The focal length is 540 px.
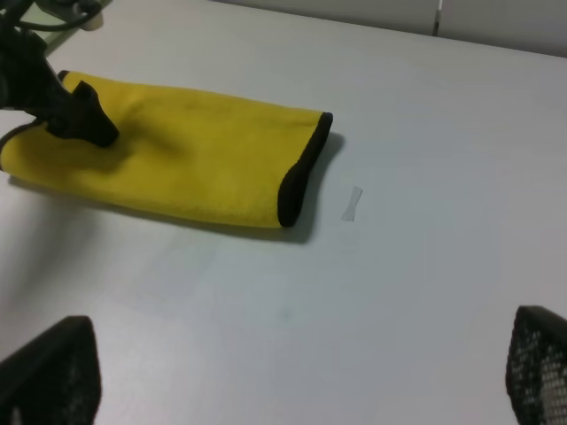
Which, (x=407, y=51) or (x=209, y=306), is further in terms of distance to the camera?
(x=407, y=51)

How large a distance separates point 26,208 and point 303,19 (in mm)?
423

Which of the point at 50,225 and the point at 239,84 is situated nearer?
the point at 50,225

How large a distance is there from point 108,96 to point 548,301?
46.9 centimetres

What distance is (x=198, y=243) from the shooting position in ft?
1.58

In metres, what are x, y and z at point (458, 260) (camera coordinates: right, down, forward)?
(0.146, 0.040, 0.458)

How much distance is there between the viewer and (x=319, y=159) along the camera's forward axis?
54.7cm

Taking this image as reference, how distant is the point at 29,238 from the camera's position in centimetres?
49.3

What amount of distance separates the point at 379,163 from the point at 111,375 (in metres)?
0.31

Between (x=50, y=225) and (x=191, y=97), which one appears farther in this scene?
(x=191, y=97)

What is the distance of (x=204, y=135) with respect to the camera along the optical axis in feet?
1.76

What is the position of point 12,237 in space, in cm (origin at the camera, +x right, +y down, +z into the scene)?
(-24.7, 2.2, 49.4)

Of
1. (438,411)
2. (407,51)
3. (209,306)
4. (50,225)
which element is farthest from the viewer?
(407,51)

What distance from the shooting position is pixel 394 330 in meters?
0.42

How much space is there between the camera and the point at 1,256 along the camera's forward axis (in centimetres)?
48.1

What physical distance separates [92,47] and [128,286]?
38.5 centimetres

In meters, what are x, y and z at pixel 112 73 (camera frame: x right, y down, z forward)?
(-0.210, -0.169, 0.658)

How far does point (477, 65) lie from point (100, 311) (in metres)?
0.49

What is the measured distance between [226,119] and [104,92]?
0.14 meters

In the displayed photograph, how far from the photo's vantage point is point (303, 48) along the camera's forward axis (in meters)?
0.68

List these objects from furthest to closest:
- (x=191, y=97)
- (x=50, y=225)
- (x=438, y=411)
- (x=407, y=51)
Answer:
(x=407, y=51) → (x=191, y=97) → (x=50, y=225) → (x=438, y=411)

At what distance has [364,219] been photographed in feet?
1.62

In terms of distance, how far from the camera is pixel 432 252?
1.525 ft
